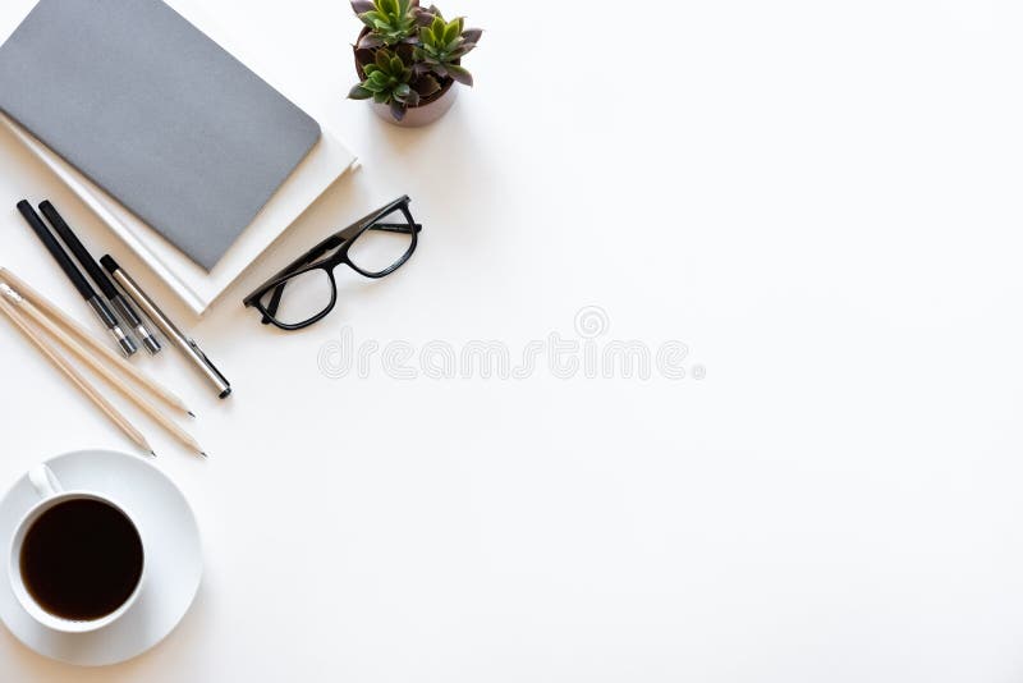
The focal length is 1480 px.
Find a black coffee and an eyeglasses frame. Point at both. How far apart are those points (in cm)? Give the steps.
Black coffee: at (81, 559), depth ≈ 101.9 cm
Eyeglasses frame: at (333, 262), depth ≈ 108.6 cm
Gap in the image plane ≈ 26.5 cm
Depth gap = 108.6 − 101.9 = 6.7 cm
Straight-line distance = √(gap in the image plane² + depth gap²) = √(26.5² + 6.7²) = 27.3 cm
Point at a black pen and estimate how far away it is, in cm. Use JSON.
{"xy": [77, 279], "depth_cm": 107.1}
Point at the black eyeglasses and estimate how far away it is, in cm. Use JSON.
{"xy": [320, 262], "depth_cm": 108.5}
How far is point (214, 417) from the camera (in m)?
1.087
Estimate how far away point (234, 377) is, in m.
1.090
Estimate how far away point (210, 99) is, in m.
1.074
